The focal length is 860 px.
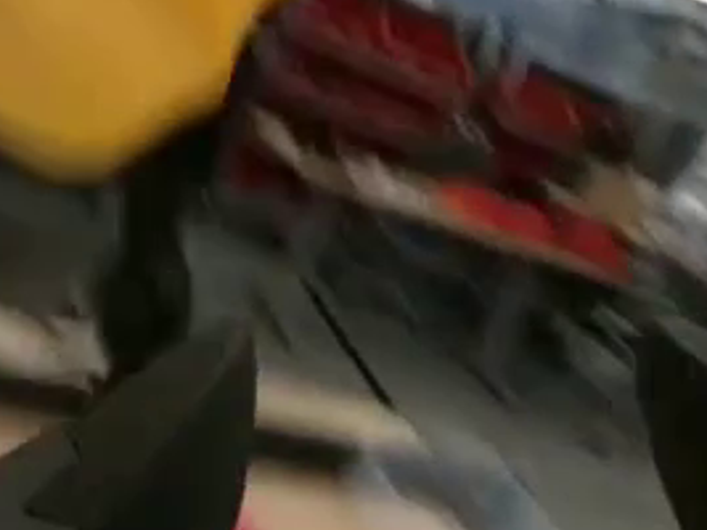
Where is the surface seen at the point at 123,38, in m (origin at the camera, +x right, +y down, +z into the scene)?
(-0.044, -0.043, 0.162)

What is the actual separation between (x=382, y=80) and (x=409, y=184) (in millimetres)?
1003

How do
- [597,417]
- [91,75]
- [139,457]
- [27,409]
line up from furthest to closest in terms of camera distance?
[597,417] → [27,409] → [91,75] → [139,457]

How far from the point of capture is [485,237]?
3539 mm

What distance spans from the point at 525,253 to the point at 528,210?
6.99 inches

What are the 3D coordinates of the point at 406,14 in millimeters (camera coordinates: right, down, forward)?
(279, -1316, 4444)

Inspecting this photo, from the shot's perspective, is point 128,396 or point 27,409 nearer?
point 128,396

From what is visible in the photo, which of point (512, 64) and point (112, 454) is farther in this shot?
point (512, 64)

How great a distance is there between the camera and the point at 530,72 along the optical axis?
4.670 m

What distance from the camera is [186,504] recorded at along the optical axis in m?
0.081

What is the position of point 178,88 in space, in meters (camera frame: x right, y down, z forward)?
(-0.035, -0.035, 0.170)

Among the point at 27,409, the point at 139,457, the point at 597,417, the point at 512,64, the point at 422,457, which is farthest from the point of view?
the point at 512,64

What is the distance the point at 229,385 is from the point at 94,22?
97mm

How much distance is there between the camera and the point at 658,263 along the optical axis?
3627 mm

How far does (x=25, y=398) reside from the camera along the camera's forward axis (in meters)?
0.727

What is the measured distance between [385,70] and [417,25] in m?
0.341

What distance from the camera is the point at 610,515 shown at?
10.280 ft

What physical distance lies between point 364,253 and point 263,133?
772 mm

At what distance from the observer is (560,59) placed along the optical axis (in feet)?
15.360

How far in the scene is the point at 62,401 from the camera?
2.447ft

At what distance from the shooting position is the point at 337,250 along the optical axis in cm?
411.5

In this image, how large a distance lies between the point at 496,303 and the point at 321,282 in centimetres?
82.4

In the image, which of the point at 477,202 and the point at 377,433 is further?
the point at 477,202
